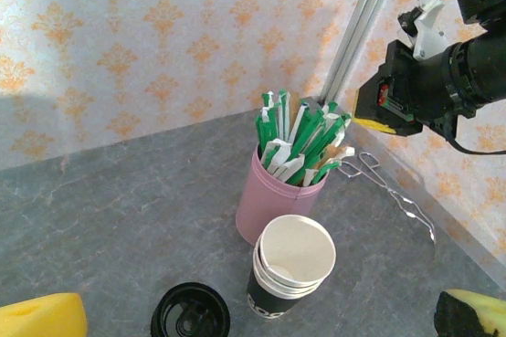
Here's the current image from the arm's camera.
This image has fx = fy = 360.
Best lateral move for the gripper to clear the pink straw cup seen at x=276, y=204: left.
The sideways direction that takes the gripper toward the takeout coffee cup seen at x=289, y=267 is right.
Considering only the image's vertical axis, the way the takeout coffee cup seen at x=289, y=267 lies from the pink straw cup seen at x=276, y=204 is down.
